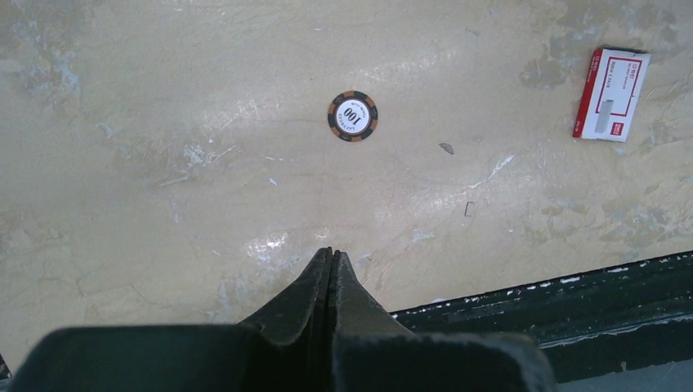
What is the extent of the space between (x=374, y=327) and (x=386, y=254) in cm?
24.3

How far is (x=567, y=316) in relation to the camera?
333 millimetres

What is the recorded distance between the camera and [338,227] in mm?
305

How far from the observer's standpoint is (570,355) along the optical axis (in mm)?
338

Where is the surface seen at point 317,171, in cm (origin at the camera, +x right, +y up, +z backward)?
(-2.9, 2.3, -29.2)

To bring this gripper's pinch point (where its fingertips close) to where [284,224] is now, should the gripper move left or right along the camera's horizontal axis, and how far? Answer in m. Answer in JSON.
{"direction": "left", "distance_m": 0.050}

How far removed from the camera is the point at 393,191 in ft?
0.981

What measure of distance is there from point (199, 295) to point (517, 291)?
292 millimetres

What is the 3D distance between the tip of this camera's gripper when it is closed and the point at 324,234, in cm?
15.9

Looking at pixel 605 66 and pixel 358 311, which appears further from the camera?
pixel 605 66

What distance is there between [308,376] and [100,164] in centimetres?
30.8

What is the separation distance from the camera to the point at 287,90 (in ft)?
0.904

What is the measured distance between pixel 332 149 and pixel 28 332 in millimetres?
327

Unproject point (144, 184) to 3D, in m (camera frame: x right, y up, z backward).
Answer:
(-0.173, 0.012, -0.290)

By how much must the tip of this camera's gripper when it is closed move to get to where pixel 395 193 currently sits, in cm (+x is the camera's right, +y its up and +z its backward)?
(4.5, 2.9, -15.1)

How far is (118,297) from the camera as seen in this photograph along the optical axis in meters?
0.314

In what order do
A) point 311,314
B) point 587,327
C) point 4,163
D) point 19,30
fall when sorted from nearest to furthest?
1. point 311,314
2. point 19,30
3. point 4,163
4. point 587,327

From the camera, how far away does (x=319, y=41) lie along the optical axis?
0.268m

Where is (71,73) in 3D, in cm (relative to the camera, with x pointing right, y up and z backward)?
(-21.6, 9.7, -26.7)

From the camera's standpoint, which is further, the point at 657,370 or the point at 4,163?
the point at 657,370

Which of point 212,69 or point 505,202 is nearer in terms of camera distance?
point 212,69

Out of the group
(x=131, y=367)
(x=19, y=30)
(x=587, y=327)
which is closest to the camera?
(x=131, y=367)

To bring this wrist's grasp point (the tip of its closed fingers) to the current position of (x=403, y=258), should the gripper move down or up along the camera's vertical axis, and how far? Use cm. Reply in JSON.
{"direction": "down", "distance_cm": 2.9}

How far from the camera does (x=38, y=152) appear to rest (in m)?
0.280

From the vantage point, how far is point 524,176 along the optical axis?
0.301 m

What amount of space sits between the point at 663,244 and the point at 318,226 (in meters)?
0.320
